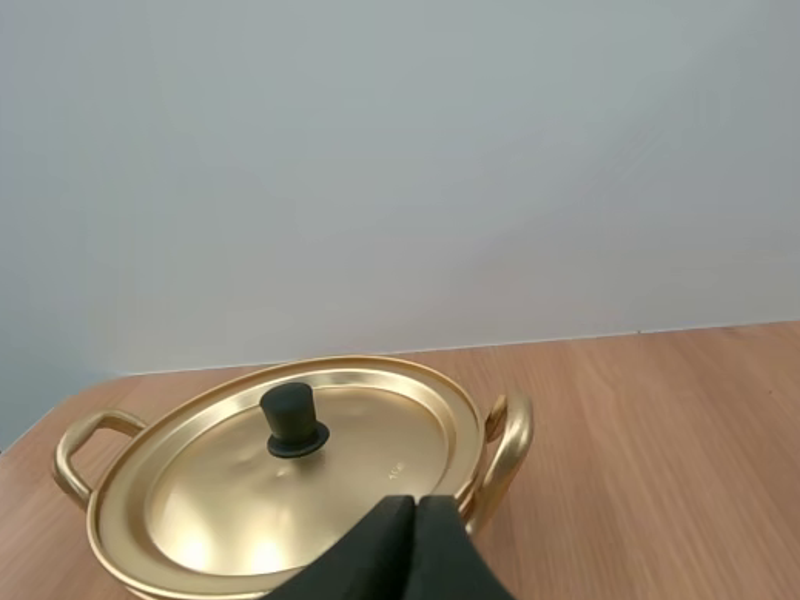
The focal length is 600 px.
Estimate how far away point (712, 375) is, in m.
0.435
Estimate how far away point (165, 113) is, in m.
0.409
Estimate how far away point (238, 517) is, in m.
0.234
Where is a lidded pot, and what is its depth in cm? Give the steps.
Location: (213, 515)
Edge pixels: (86, 533), (532, 417)
Apparent span = sqrt((532 - 86)**2 + (533 - 417)**2) = 461 px
Physical span ~ 17.6 cm
Distance = focal length * physical span / apparent span = 600 * 17.6 / 461 = 22.9 cm
